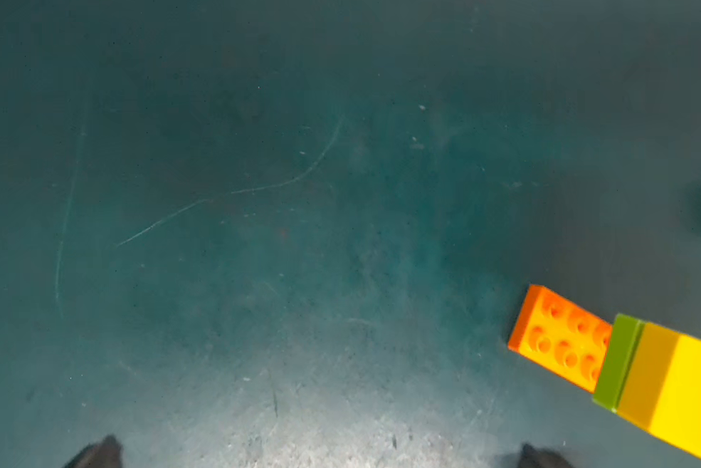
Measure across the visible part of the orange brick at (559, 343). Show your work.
Actual size ≈ 3.2 cm
Endpoints: (545, 369), (580, 307)
Size in the image = √((580 − 545)² + (369 − 307)²) = 71 px
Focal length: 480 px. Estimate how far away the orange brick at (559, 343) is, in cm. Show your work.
Distance from the camera = focal length × actual size / size in the image = 480 × 3.2 / 71 = 21.6 cm
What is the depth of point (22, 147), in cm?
18.9
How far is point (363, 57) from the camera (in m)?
0.22
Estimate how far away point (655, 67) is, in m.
0.26
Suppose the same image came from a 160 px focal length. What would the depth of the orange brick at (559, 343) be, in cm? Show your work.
Distance from the camera = focal length × actual size / size in the image = 160 × 3.2 / 71 = 7.2 cm
